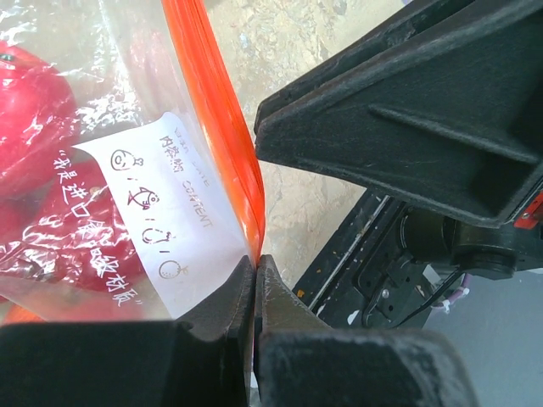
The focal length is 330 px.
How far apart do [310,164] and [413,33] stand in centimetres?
5.1

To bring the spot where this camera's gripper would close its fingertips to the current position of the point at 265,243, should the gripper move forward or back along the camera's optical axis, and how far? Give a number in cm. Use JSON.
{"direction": "forward", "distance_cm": 16.7}

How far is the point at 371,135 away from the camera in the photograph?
0.326 ft

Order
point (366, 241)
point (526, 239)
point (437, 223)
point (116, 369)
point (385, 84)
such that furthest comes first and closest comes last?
point (366, 241), point (437, 223), point (526, 239), point (385, 84), point (116, 369)

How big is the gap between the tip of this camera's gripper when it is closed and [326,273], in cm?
20.6

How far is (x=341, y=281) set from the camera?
0.34 meters

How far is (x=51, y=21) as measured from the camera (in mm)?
253

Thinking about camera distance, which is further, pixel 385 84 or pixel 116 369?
pixel 385 84

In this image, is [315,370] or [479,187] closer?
[315,370]

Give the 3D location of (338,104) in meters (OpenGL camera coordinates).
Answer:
(0.018, 0.029, -0.094)

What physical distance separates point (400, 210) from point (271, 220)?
6.45 inches

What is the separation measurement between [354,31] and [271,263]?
0.37 m

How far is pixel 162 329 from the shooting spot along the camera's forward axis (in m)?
0.03

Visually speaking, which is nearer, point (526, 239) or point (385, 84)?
point (385, 84)

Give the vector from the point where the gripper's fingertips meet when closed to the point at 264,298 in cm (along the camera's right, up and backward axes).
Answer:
(0.5, -0.1, 5.5)

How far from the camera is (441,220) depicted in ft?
1.08

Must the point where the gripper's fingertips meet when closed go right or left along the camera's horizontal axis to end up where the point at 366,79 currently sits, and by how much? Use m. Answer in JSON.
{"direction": "right", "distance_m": 0.033}

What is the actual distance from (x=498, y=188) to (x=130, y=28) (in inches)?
11.26

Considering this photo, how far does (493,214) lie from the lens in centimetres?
10.3

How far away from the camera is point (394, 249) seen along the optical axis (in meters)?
0.37

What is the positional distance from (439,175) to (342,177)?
32 mm

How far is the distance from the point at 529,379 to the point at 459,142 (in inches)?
20.54

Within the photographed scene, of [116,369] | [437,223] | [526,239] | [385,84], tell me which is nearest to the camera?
[116,369]

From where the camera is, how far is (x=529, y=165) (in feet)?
0.30

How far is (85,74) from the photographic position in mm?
251

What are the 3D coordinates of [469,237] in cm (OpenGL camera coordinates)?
(16.5, -2.7, -27.8)

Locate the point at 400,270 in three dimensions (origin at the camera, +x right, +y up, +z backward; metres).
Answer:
(0.141, -0.073, -0.374)
